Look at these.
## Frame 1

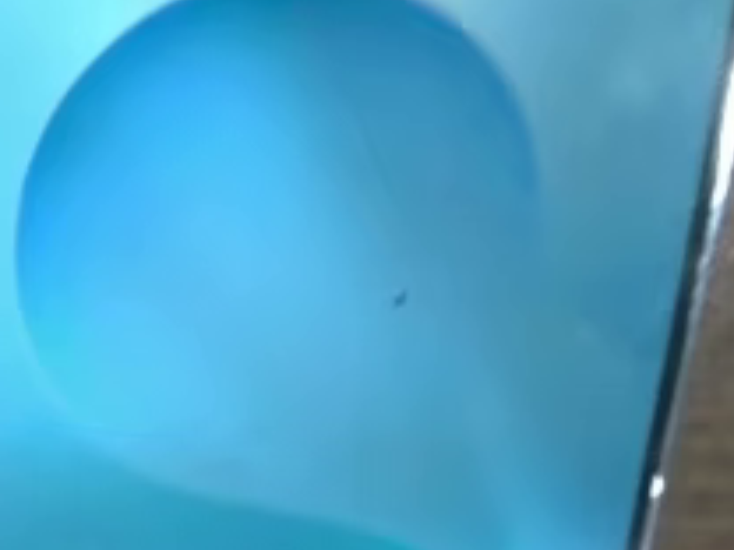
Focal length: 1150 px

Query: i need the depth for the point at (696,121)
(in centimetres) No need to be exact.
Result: 9
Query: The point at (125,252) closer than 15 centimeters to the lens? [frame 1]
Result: Yes
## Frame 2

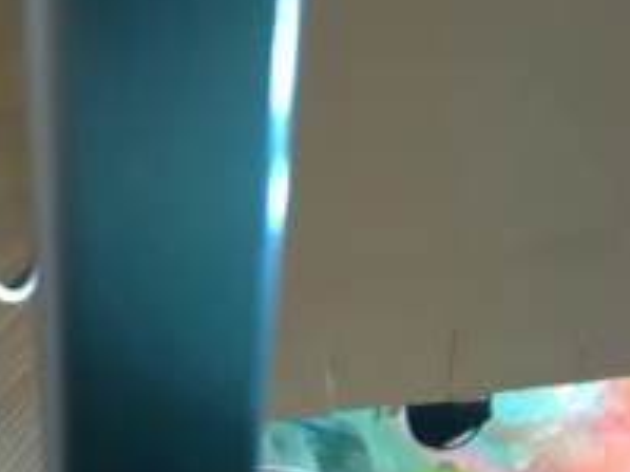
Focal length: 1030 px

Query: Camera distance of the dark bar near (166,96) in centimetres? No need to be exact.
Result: 5
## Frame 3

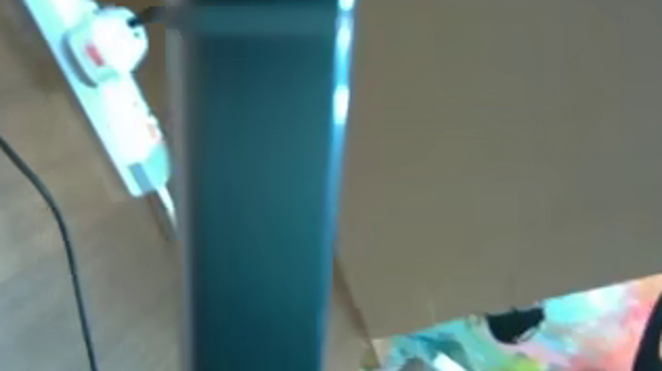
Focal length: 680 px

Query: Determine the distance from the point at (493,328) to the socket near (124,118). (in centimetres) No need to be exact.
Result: 113
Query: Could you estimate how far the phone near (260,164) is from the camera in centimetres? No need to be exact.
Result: 5
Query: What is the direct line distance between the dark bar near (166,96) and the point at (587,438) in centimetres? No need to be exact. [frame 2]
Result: 264
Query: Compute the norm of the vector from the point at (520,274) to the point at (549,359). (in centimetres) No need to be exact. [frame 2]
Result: 9
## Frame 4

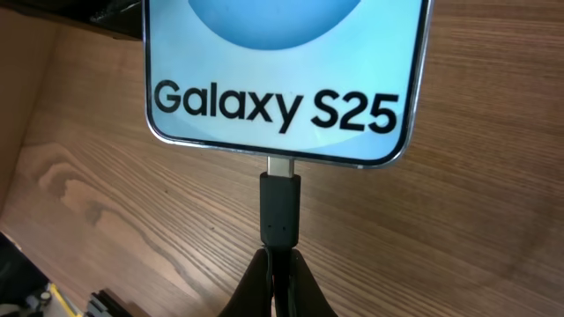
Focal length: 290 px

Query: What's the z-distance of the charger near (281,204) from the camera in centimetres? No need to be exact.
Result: 9
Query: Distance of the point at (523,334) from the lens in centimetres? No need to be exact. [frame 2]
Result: 97
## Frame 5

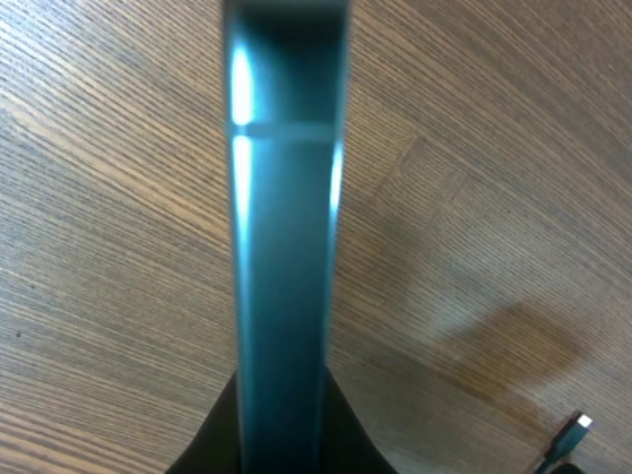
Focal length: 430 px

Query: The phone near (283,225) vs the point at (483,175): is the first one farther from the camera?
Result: No
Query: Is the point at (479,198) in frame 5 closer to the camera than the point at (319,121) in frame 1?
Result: No
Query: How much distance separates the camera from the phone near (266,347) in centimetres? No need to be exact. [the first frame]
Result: 8
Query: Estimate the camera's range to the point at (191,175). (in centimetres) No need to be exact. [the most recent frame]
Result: 19
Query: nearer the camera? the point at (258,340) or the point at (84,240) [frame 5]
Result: point at (258,340)
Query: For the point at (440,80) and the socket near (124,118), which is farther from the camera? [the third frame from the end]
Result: point at (440,80)
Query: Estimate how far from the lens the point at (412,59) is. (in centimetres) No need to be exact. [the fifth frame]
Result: 21
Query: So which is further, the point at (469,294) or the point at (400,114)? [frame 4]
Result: point at (469,294)
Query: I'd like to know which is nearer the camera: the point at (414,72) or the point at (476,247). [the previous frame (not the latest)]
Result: point at (414,72)
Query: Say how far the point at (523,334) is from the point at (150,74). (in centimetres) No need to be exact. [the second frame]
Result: 95
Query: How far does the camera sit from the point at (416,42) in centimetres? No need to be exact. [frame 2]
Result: 88
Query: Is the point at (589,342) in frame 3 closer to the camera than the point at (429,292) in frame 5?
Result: No
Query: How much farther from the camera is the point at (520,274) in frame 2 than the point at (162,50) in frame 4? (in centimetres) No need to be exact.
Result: 87
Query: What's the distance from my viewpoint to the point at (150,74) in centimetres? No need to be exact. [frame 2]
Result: 5
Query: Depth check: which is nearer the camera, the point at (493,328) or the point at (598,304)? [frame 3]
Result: point at (493,328)
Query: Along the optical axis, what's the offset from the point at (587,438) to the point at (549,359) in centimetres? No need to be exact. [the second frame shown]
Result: -159
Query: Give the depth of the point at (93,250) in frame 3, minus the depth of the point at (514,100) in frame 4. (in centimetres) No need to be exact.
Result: 22
